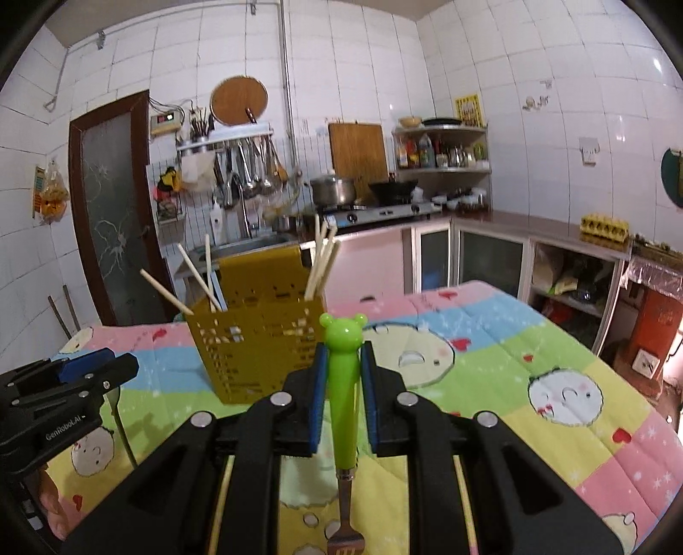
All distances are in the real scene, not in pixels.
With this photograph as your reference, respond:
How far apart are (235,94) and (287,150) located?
528mm

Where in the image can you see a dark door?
[115,205]

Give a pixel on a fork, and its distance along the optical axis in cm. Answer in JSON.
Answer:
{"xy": [344, 397], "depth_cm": 10.7}

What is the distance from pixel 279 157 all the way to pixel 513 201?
5.355 feet

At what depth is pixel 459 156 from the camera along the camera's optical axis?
159.6cm

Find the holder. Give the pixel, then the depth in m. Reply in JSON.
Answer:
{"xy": [261, 340], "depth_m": 0.253}

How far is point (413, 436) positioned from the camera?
0.061m

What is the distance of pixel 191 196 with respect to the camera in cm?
132.6

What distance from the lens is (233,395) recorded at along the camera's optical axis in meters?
0.275

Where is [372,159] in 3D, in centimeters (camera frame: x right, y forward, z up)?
(21.4, 174.5, 86.9)

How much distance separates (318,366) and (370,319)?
33.4 centimetres

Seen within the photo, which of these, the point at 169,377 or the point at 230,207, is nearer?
the point at 169,377

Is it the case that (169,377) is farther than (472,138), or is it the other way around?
(472,138)

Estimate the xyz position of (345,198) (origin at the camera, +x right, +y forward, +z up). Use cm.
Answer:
(1.8, 134.6, 43.1)

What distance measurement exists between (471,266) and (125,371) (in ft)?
5.315

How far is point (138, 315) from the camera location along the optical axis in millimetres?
1362

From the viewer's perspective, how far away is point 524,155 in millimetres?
1328

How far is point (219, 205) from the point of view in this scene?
1.374 meters

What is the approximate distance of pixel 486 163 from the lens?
5.224 ft

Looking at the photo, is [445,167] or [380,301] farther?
[445,167]
